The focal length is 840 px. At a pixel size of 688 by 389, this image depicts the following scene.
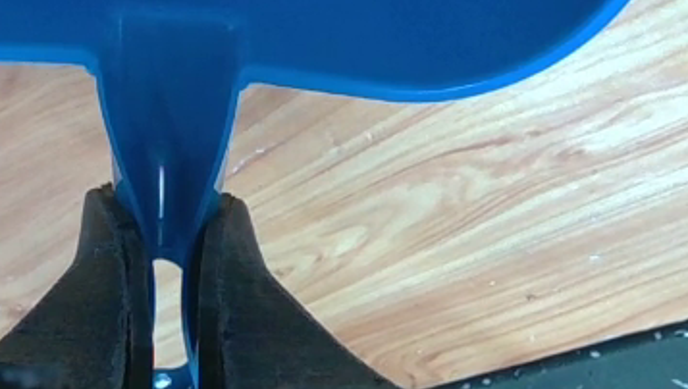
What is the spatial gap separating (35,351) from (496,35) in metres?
0.08

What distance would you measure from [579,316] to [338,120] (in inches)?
3.91

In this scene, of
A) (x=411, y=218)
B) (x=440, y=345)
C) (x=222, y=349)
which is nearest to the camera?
(x=222, y=349)

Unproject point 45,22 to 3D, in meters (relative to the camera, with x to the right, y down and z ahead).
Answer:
(-0.043, -0.025, 0.114)

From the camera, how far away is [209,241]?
116mm

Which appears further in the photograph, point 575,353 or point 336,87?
point 575,353

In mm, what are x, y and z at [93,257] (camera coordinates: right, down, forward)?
(-32, 8, 104)

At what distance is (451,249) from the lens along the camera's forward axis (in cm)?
21.3

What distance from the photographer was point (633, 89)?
160 millimetres

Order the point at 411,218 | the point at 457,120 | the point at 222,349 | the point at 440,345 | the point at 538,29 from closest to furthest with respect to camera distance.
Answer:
the point at 222,349 < the point at 538,29 < the point at 457,120 < the point at 411,218 < the point at 440,345

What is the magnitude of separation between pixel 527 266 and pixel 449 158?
0.05 m

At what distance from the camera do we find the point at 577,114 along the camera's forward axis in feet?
0.55

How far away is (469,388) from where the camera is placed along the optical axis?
0.28m

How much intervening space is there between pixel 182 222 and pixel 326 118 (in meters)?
0.06

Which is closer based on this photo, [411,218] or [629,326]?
[411,218]

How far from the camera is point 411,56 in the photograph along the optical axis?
0.394 ft

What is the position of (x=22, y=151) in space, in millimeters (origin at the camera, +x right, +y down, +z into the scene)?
(-77, -10, 191)

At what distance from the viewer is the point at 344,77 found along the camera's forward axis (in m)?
0.12

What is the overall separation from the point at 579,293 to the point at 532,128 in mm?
69

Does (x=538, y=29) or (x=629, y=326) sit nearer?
(x=538, y=29)

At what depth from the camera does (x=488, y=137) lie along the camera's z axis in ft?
0.57

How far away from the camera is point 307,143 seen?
18.1 centimetres

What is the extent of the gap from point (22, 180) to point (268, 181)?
0.210ft
